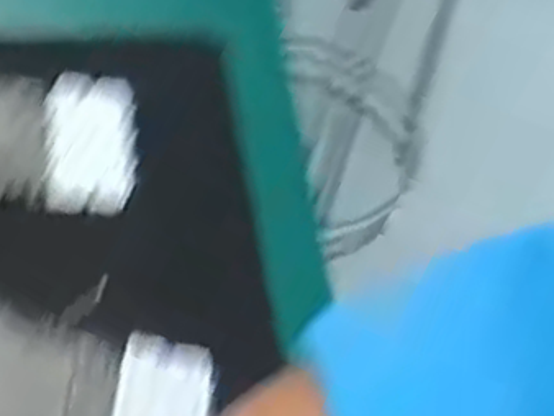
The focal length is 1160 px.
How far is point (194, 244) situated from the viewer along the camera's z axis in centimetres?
70.0

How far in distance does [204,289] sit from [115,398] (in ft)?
0.964

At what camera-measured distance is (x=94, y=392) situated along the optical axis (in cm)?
41.5

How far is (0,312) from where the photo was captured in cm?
42.5

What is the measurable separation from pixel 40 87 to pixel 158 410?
0.566 ft

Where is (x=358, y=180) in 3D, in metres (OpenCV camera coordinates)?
(0.106, -0.036, 1.548)

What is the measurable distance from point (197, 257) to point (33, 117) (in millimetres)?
219

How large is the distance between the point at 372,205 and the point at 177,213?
0.879 metres

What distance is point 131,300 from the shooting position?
2.322 ft

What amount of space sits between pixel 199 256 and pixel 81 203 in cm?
22.5

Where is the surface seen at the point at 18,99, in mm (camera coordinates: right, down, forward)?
(-114, -48, 509)

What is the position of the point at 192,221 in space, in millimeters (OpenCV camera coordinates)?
(-50, 8, 693)

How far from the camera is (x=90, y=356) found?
1.399 ft

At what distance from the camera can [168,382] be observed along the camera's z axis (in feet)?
1.409

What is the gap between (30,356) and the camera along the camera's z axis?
1.361ft

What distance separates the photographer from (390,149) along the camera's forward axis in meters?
1.593

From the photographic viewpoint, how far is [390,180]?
156.4 centimetres
